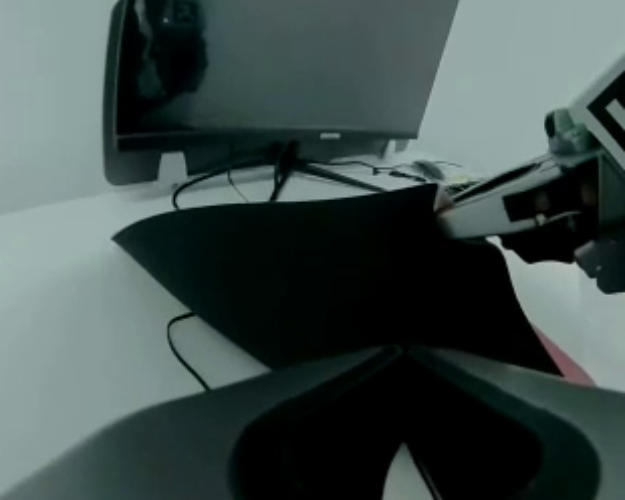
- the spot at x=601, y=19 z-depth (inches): 18
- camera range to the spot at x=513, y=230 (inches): 7
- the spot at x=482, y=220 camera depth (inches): 7
